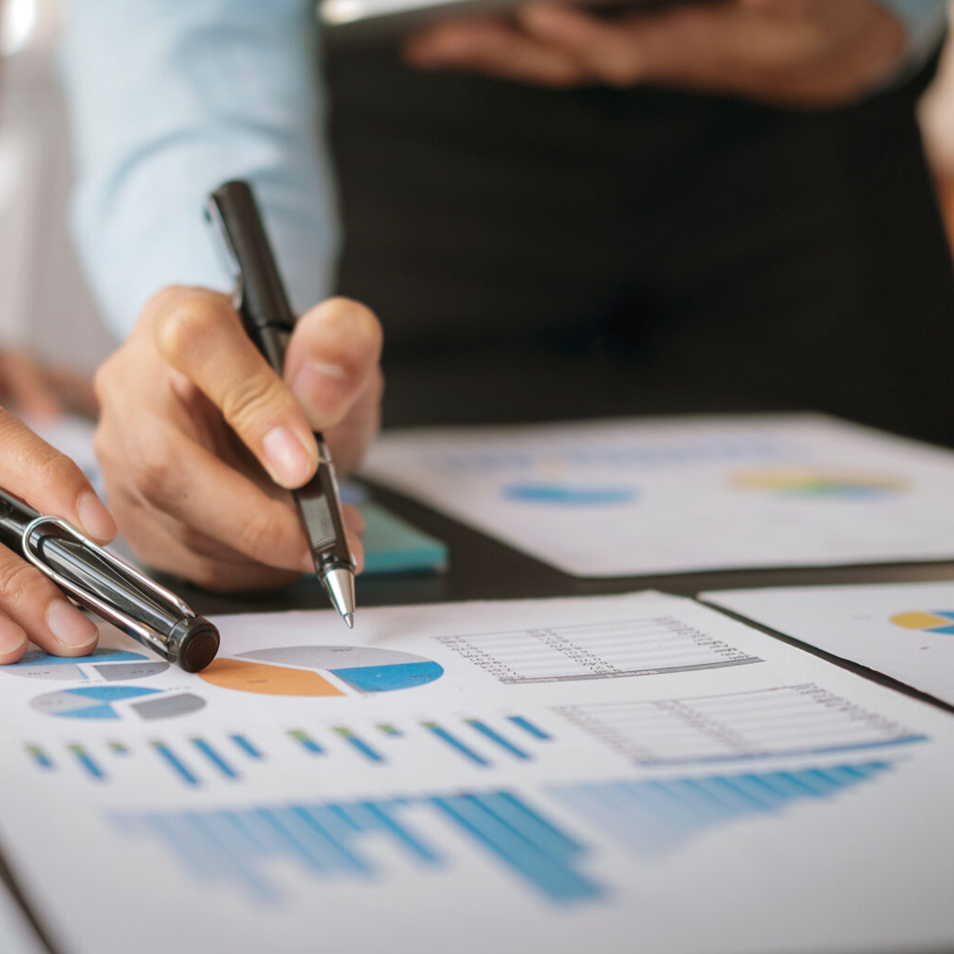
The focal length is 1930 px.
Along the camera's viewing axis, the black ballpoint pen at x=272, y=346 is 53.7 centimetres out.
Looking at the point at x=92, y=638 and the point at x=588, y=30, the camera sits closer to the point at x=92, y=638.
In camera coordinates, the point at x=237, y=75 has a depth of 68.5 centimetres.
